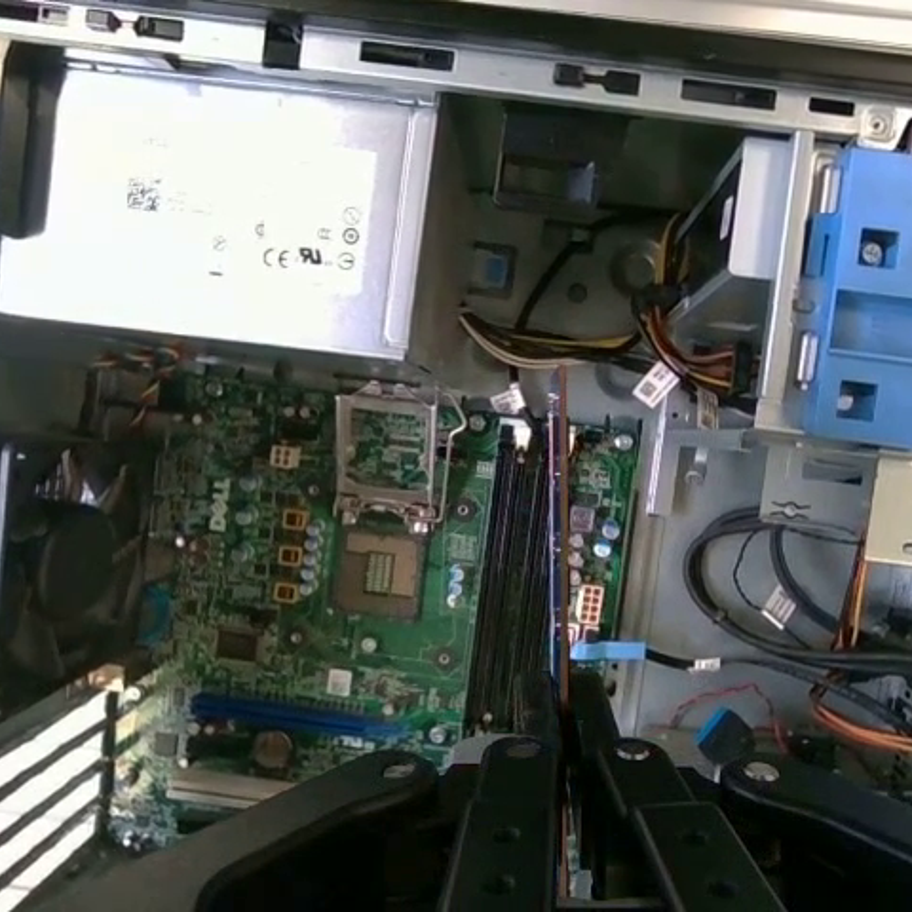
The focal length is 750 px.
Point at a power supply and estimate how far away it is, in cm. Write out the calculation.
Position in the image: (185, 208)
Endpoints: (51, 193), (394, 231)
Apparent size = √((394 − 51)² + (231 − 193)²) = 345 px
True size ≈ 10.6 cm
Depth = focal length × true size ÷ apparent size = 750 × 10.6 ÷ 345 = 23.0 cm
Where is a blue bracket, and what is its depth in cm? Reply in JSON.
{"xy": [888, 306], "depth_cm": 21.4}
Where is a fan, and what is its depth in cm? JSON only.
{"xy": [14, 570], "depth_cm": 24.3}
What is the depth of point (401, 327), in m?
0.226
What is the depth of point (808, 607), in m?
0.350
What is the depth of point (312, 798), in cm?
9.6
